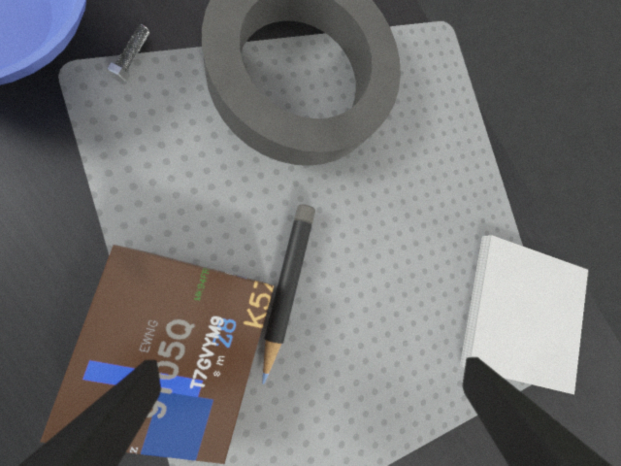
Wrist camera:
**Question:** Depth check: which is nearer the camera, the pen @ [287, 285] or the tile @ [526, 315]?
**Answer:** The pen.

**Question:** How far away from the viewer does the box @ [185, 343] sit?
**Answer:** 14.0 centimeters.

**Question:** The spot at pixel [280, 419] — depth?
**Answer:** 17.2 centimeters.

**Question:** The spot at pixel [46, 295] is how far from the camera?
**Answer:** 15.1 centimeters.

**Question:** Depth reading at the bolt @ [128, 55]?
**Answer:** 16.4 centimeters.

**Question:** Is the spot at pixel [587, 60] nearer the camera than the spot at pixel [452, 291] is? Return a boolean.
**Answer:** False

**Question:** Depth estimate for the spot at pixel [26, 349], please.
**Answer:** 14.6 centimeters.

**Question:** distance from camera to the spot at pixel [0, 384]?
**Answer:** 14.3 centimeters.

